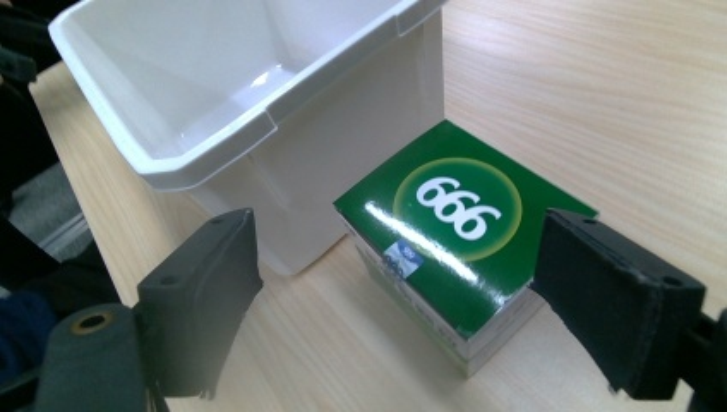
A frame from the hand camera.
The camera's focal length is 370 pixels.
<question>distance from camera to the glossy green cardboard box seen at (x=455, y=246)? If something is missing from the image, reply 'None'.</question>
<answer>~0.150 m</answer>
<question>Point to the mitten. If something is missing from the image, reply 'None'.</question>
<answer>None</answer>
